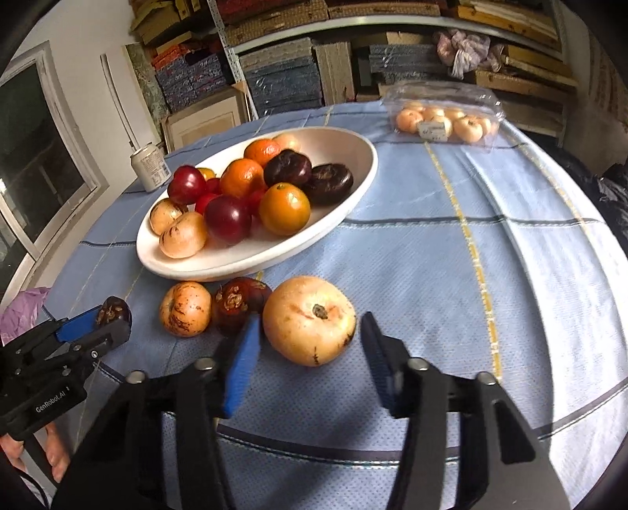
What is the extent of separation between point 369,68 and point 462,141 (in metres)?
1.096

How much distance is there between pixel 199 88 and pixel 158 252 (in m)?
1.492

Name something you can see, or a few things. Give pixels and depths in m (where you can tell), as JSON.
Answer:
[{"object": "striped pale fruit", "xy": [185, 308], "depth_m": 0.133}, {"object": "dark fruit", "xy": [240, 304], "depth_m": 0.138}, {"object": "white oval bowl", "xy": [353, 188]}, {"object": "pale orange fruit", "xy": [310, 320], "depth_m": 0.107}, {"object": "purple bag", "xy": [20, 310]}]

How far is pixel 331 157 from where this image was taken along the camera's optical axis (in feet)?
0.845

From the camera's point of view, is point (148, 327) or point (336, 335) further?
point (148, 327)

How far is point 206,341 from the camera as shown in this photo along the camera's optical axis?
147mm

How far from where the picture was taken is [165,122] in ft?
3.849

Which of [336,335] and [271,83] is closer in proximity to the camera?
[336,335]

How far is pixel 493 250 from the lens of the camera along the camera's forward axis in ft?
0.463

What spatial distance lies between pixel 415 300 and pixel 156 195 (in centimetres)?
44.5

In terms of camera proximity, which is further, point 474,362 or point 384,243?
point 384,243

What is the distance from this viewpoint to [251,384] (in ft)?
0.407

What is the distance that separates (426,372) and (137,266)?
0.296 metres

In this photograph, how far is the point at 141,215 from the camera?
330 millimetres

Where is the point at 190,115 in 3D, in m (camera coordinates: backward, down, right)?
(-1.115, -0.841, -0.711)

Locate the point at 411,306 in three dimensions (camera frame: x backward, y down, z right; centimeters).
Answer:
(-13.4, 2.9, 6.0)

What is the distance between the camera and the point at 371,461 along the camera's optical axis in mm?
82

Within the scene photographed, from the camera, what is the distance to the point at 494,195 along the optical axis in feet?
0.580
